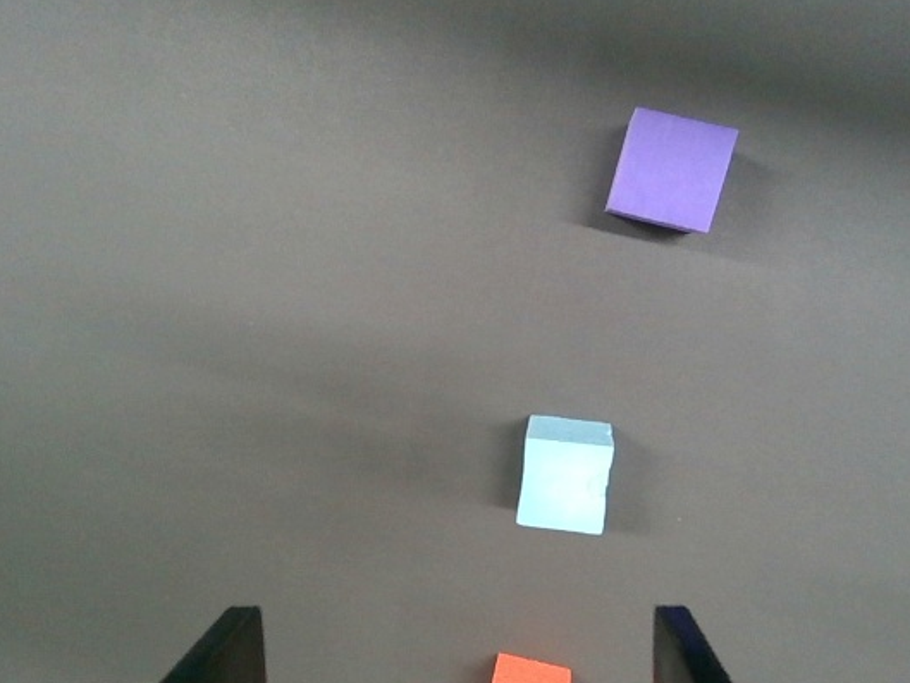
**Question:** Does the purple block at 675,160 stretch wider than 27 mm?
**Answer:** Yep.

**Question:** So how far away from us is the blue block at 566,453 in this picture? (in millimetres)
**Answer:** Roughly 436 mm.

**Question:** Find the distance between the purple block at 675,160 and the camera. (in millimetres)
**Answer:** Roughly 390 mm.

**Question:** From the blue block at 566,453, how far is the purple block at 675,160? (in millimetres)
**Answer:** Roughly 191 mm.

